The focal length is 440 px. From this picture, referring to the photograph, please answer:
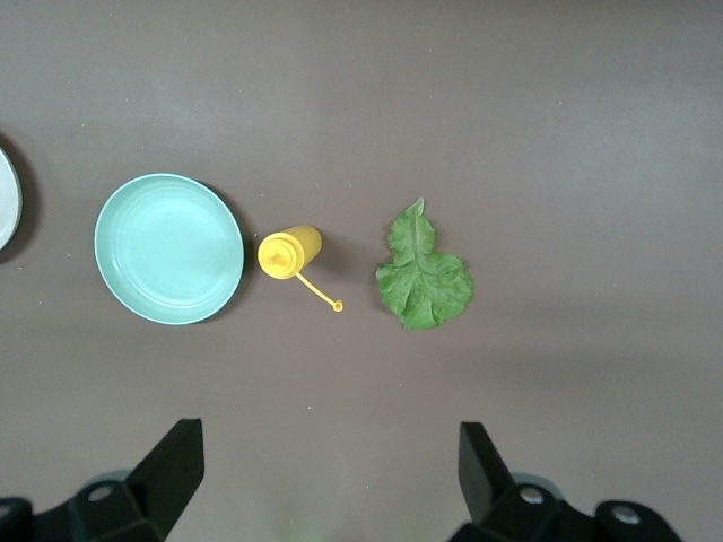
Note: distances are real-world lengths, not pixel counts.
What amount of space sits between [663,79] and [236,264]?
22.67 inches

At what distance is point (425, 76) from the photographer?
1.754ft

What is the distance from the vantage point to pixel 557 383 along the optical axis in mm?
601

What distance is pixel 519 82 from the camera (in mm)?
531

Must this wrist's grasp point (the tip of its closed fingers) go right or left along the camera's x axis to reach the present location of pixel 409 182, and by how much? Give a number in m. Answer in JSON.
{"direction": "right", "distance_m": 0.069}

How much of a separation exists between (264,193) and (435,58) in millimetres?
271

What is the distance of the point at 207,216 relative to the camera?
0.571m

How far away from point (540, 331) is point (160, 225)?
528 millimetres

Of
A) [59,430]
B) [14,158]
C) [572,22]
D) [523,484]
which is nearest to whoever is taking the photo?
[523,484]

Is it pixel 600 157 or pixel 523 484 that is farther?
pixel 600 157

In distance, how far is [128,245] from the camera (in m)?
0.584

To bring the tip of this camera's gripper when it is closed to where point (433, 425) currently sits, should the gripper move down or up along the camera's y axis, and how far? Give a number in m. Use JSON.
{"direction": "down", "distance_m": 0.158}

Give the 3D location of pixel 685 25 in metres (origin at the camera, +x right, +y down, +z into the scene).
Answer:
(0.378, -0.292, 0.511)

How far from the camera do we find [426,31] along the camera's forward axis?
1.721ft

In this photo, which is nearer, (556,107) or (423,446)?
(556,107)

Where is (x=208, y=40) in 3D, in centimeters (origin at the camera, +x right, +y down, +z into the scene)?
(-19.3, -28.9, 53.8)

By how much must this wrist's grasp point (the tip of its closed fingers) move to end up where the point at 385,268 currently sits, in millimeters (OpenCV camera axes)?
(39, -66, 412)

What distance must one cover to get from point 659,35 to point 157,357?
30.25 inches

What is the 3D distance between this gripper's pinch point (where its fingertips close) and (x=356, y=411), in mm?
480

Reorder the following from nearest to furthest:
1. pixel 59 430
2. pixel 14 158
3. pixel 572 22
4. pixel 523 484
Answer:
pixel 523 484, pixel 572 22, pixel 14 158, pixel 59 430

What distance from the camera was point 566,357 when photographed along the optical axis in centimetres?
59.4

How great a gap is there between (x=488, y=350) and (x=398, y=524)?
0.305 meters

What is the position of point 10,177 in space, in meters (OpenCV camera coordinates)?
(-0.457, -0.123, 0.560)

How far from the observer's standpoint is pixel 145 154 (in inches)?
22.37

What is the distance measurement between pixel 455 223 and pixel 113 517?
1.692 ft

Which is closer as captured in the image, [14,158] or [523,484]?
[523,484]

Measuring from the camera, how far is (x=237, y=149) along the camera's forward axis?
0.562 m
